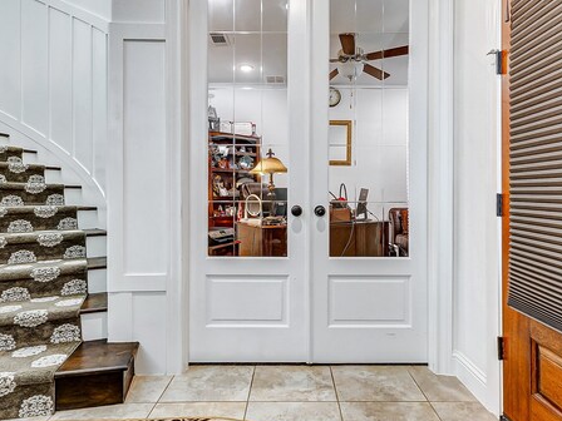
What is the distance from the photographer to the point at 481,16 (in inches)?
72.4

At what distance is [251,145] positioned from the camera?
2303mm

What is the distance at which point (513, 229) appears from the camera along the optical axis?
158 centimetres

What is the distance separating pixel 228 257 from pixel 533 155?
1701mm

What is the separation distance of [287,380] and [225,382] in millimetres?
352

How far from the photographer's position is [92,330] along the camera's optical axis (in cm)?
217

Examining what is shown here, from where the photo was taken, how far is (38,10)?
3480 mm

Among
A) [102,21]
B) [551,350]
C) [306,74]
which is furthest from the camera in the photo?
[102,21]

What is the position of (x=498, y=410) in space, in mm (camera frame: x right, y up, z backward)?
(1033, -945, -1731)

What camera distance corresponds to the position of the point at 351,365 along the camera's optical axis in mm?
2299

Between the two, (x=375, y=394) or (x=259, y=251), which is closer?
(x=375, y=394)

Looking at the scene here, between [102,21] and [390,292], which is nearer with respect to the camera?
[390,292]

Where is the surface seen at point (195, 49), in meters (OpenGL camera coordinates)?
(-0.53, 1.01, -2.27)

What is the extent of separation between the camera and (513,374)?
1.64 metres

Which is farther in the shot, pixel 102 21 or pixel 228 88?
pixel 102 21

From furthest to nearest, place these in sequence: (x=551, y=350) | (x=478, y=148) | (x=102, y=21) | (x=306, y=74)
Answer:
(x=102, y=21) → (x=306, y=74) → (x=478, y=148) → (x=551, y=350)

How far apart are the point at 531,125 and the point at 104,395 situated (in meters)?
2.30

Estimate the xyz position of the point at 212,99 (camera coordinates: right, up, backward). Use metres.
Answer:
(-0.42, 0.70, -2.29)

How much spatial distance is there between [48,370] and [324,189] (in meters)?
1.70

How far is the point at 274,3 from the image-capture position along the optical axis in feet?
7.35

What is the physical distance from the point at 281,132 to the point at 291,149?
13 centimetres

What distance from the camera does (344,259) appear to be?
229 centimetres

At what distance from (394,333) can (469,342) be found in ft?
1.42
